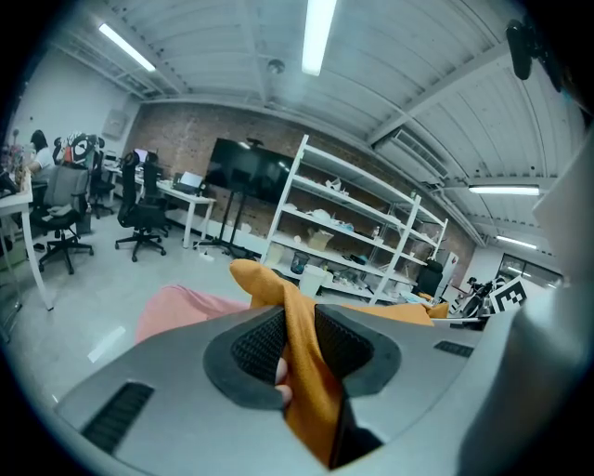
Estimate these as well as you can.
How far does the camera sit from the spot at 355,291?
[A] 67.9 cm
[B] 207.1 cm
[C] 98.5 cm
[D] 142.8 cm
[B] 207.1 cm
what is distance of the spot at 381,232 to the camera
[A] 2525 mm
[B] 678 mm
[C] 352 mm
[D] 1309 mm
[A] 2525 mm
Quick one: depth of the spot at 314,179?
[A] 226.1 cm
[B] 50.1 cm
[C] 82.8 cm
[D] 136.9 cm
[A] 226.1 cm
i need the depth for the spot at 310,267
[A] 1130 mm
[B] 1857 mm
[B] 1857 mm
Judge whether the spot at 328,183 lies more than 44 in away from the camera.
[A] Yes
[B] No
[A] Yes
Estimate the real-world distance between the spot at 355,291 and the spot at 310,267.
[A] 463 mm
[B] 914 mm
[B] 914 mm
